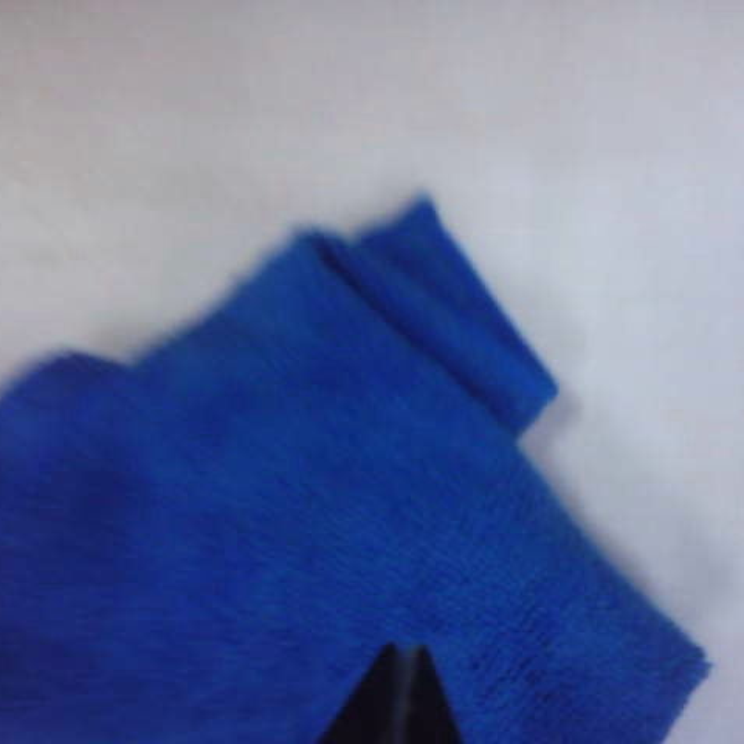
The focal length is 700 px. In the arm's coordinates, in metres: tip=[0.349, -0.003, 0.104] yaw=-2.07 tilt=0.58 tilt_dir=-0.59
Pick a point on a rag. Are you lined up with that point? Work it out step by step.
Rag: at (275, 512)
Where the gripper would land: (413, 572)
Error right in the image ≈ -0.029 m
Error up in the image ≈ 0.011 m
Image right, in the arm's axes = (cos(yaw), sin(yaw)) = (cos(-2.07), sin(-2.07)) = (-0.479, -0.878)
Image up, in the arm's axes = (-sin(yaw), cos(yaw)) = (0.878, -0.479)
Move = error right × image right + error up × image up = -0.029 × (-0.479, -0.878) + 0.011 × (0.878, -0.479) = (0.024, 0.020) m
Target = tip + move = (0.349, -0.003) + (0.024, 0.020) = (0.373, 0.017) m
Distance to move = √(0.024² + 0.020²) = 0.031 m
Lined up (within 0.02 m)? 0.031 ≥ 0.02, so no
